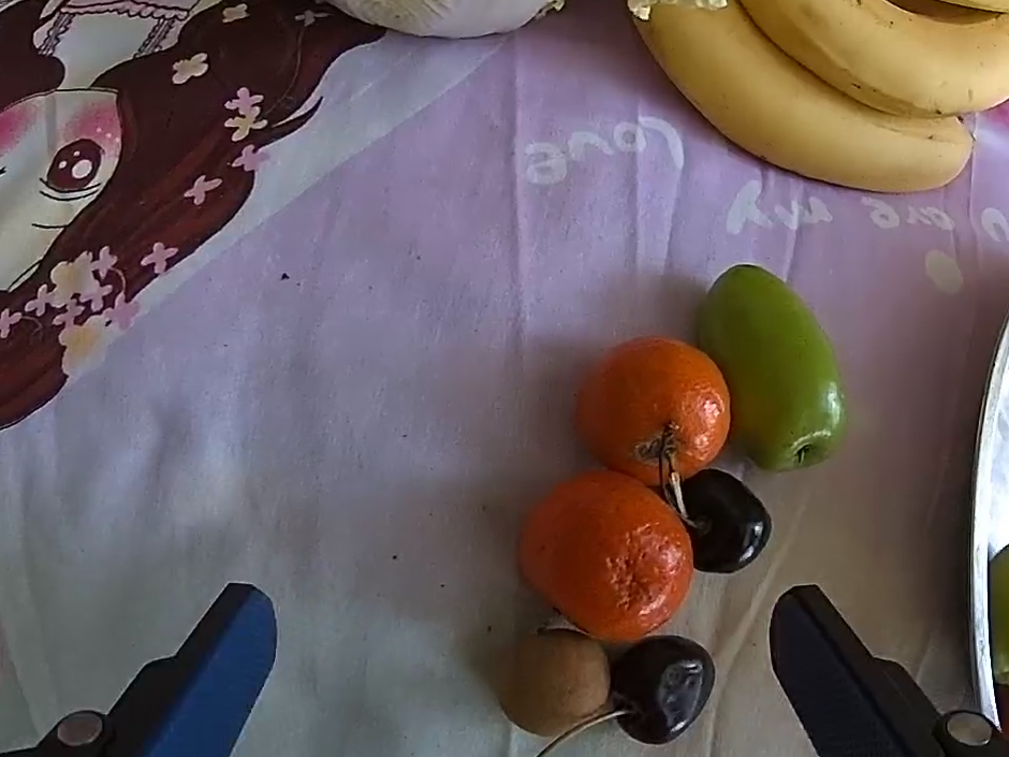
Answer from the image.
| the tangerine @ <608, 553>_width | 39 mm. |
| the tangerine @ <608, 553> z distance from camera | 135 mm. |
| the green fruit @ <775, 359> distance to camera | 159 mm. |
